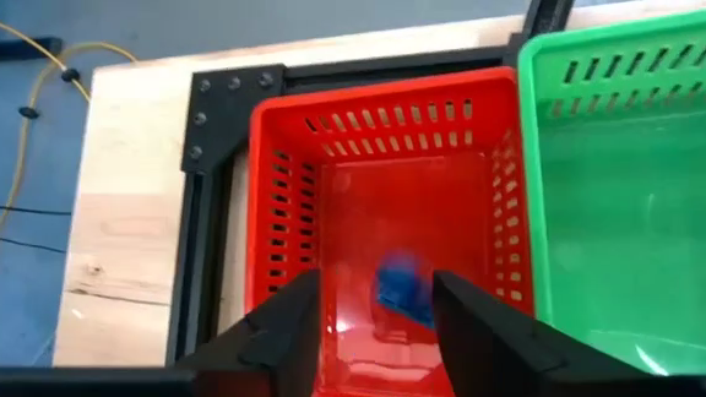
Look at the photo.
Input: Toward which side of the frame must the green bin near (623,85) be moved to get to the orange bin near (386,169)? Say left or right.
Output: Left.
Input: In the photo, compared with the orange bin near (386,169), is the green bin near (623,85) down or up?
Output: Up.
Input: Would moving the gripper ahead by 90mm leave its fingertips short of the green bin near (623,85)? (yes/no)
Output: No.
